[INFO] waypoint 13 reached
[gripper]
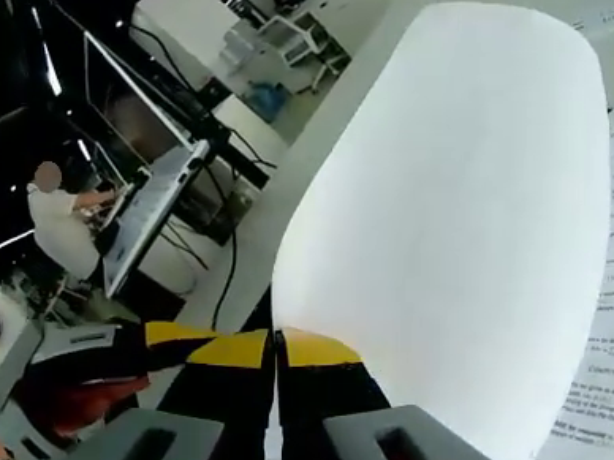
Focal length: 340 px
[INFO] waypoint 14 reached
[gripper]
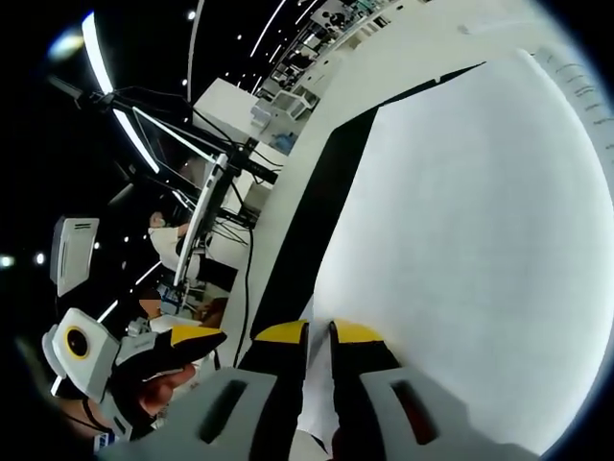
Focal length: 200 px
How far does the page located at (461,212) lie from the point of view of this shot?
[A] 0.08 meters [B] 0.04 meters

A

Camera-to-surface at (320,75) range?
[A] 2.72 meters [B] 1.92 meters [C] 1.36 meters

B

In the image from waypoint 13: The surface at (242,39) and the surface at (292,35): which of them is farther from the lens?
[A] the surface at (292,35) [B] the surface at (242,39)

B

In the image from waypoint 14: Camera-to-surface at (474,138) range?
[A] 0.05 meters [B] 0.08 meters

B

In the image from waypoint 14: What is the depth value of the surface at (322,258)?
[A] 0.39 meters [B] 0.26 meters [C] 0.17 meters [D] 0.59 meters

C

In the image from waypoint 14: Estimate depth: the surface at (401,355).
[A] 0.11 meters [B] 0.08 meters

B

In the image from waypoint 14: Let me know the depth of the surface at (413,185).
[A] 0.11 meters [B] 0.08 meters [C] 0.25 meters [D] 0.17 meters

A

